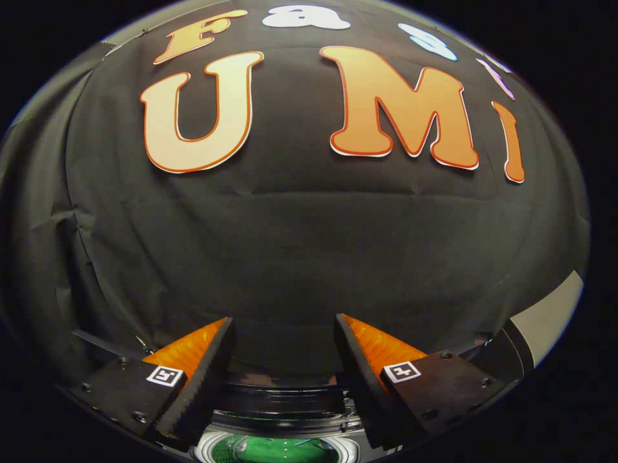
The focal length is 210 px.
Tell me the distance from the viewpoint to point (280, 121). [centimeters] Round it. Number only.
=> 35
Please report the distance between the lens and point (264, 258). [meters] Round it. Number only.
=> 0.45
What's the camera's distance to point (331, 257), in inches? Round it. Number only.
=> 17
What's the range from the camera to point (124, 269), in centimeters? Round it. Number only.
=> 45
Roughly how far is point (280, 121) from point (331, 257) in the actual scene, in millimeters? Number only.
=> 331
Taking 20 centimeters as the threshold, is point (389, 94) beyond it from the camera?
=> Yep
